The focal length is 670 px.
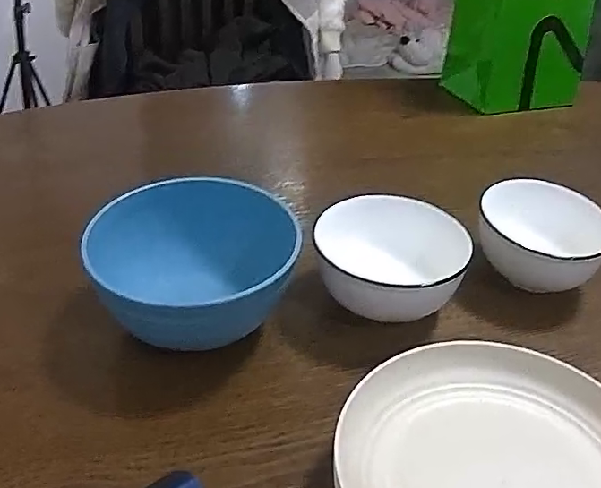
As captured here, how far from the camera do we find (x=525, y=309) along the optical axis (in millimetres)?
515

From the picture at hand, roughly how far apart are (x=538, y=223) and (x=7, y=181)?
523mm

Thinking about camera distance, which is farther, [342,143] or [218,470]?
[342,143]

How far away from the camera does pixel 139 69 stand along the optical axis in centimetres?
144.1

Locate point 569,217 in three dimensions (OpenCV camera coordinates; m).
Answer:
(0.234, -0.027, 0.556)

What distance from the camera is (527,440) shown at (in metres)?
0.39

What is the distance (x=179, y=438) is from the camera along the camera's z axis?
40.2cm

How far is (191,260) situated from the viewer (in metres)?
0.52

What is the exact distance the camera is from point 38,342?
0.46 metres

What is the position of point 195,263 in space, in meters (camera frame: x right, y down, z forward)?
(-0.082, 0.014, 0.518)

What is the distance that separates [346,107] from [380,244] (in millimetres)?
327

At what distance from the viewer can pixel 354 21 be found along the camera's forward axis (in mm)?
3396

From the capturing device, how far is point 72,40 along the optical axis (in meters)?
1.42

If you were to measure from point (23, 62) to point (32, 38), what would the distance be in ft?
0.26

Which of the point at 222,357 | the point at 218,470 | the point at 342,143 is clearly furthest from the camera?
the point at 342,143

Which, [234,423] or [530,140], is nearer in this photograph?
[234,423]

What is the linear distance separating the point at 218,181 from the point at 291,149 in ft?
0.72

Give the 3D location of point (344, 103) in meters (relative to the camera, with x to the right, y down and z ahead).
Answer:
(0.051, -0.175, 0.824)

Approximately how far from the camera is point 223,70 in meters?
1.46

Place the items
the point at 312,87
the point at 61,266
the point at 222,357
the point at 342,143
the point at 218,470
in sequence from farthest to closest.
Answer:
the point at 312,87
the point at 342,143
the point at 61,266
the point at 222,357
the point at 218,470

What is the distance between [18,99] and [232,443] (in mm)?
1718

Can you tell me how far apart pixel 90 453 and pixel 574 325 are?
1.234ft

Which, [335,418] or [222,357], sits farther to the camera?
[222,357]
